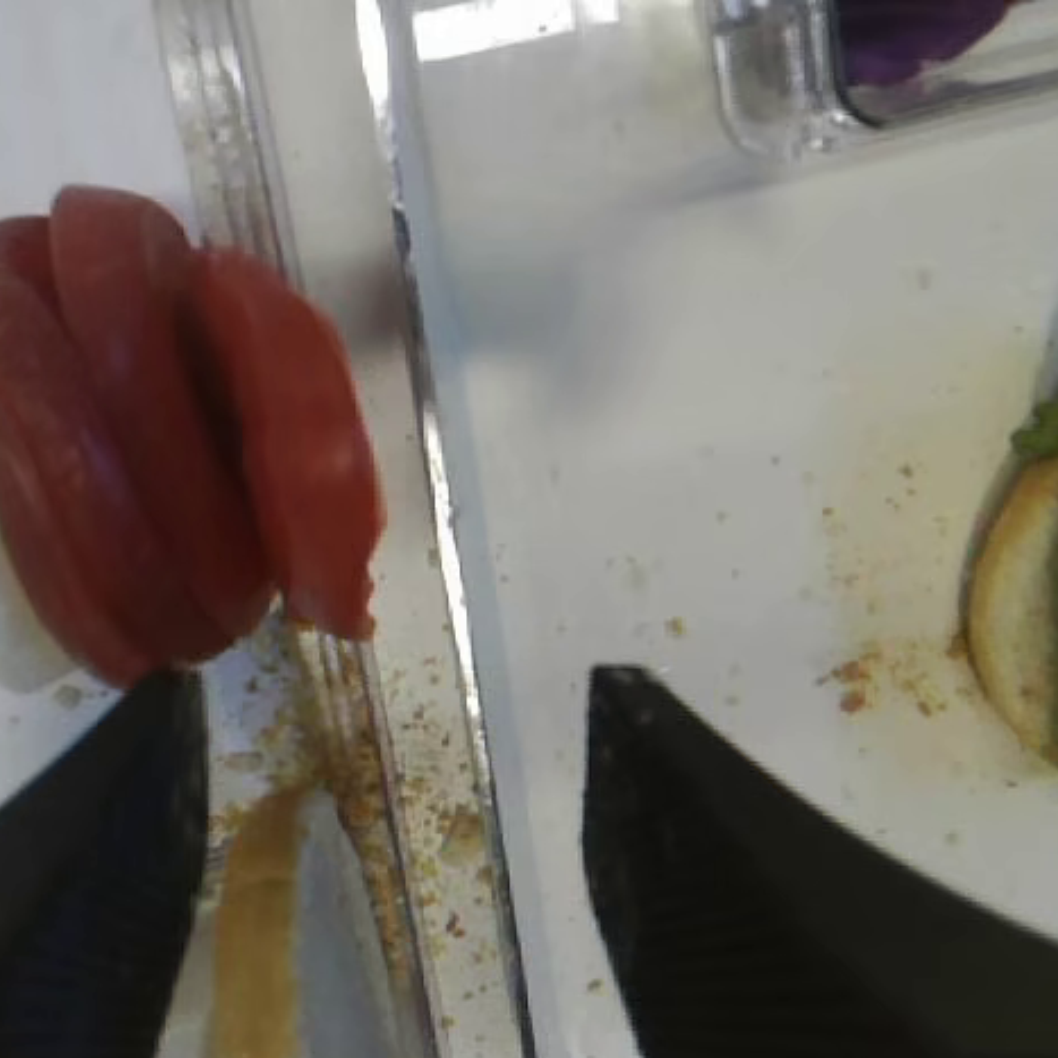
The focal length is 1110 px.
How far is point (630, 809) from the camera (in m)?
0.102
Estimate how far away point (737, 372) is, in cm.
22.2
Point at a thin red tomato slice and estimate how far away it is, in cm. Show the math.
Position in the image: (275, 352)
Edges: (236, 251), (370, 632)
Span in the image = √((370 − 236)² + (632 − 251)²) = 404 px
Actual span ≈ 5.8 cm
Distance from the camera = focal length × actual span ÷ span in the image = 1110 × 5.8 ÷ 404 = 15.9 cm
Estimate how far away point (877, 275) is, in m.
0.219
